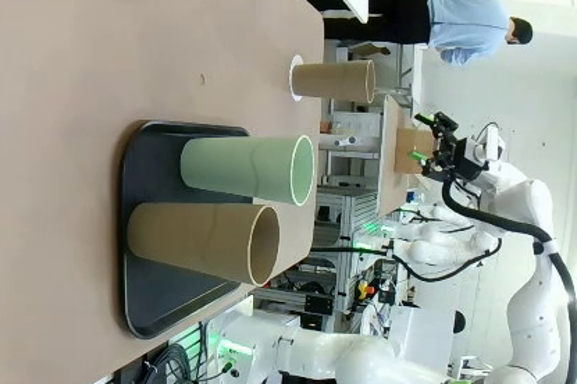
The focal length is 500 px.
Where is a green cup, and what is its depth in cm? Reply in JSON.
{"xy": [271, 169], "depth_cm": 58.1}
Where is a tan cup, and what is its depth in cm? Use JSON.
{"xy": [228, 241], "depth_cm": 49.8}
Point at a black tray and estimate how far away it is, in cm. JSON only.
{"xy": [160, 294], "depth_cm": 64.0}
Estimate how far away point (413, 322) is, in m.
2.657
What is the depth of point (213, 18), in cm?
66.7
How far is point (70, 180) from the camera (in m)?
0.463
